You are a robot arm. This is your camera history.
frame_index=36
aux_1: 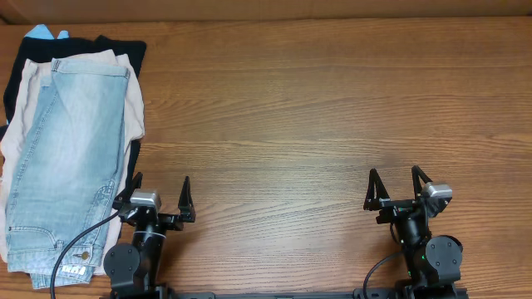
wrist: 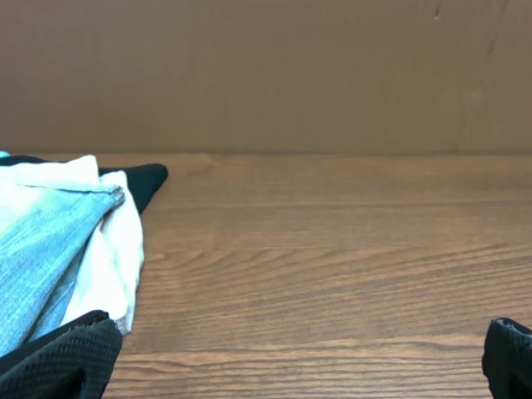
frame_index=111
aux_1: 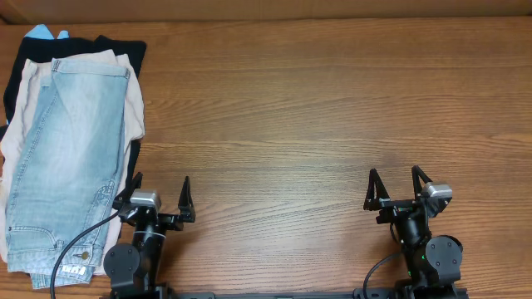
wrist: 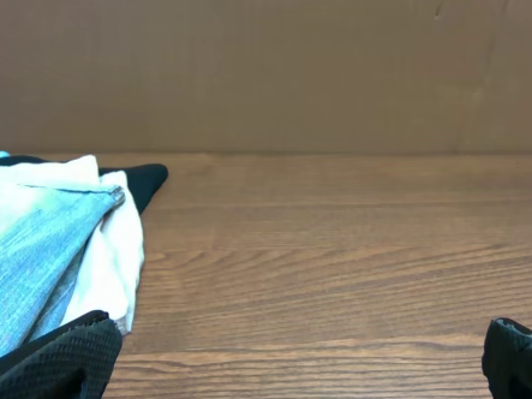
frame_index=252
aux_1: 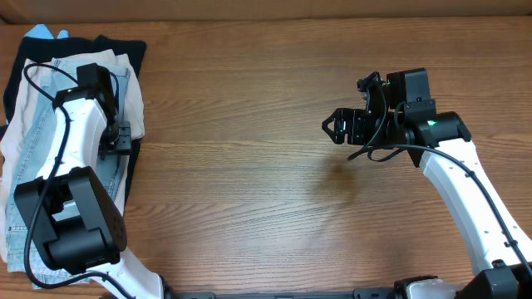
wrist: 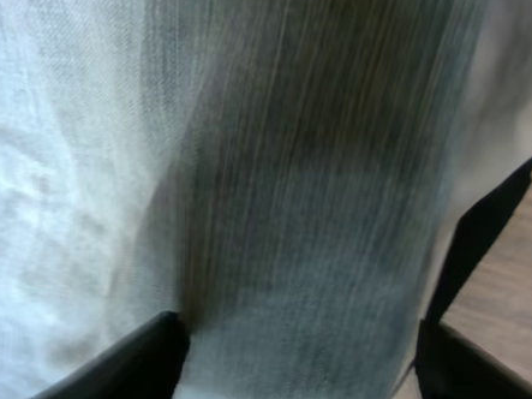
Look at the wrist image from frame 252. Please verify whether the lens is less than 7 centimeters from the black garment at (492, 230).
No.

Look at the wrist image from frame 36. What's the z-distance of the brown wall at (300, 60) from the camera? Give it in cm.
Roughly 54.1 centimeters from the viewpoint.

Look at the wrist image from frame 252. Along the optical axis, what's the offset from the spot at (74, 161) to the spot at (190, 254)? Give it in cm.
About -3.2 centimeters.

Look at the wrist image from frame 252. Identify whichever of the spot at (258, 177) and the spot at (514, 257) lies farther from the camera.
I'd go with the spot at (514, 257).

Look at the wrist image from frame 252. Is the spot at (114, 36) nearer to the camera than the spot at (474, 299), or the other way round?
The spot at (114, 36) is closest.

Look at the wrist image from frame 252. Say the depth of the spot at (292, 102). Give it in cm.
Estimated at 7.7 centimeters.

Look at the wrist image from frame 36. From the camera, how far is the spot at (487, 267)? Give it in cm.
The depth is 38.0 centimeters.

